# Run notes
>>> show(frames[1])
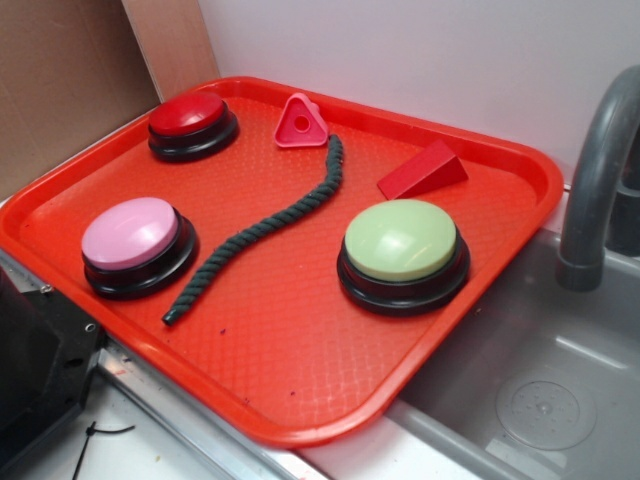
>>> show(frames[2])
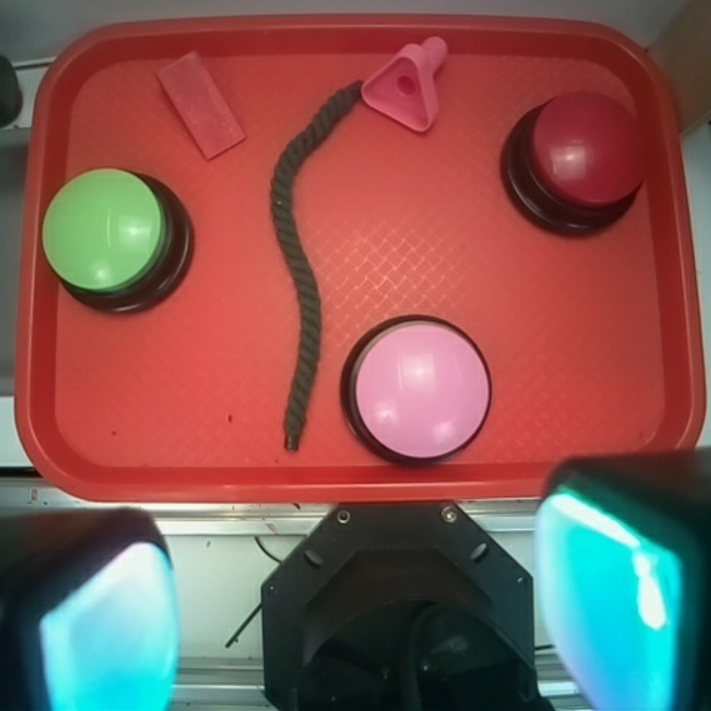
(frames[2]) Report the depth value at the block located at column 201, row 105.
roughly 30.2cm

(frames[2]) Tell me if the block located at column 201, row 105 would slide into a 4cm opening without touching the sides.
yes

